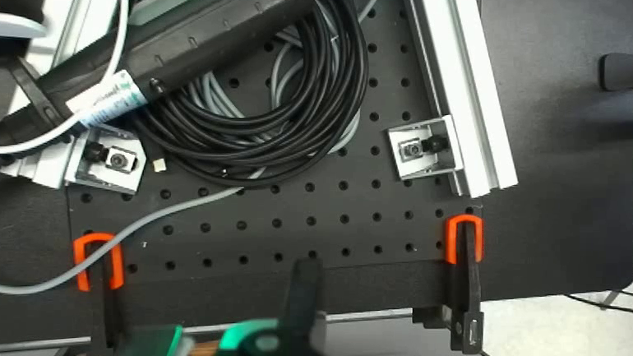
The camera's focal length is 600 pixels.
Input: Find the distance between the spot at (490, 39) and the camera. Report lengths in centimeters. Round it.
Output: Somewhere near 53 centimeters.
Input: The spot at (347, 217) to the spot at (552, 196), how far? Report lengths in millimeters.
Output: My estimate is 199 millimeters.
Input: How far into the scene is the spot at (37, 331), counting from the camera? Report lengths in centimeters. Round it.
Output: Depth: 50 centimeters.
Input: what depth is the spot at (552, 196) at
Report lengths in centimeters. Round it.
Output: It's 55 centimeters away.
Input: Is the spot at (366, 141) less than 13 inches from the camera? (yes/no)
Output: No.
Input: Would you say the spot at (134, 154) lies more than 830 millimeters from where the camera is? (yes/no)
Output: No.
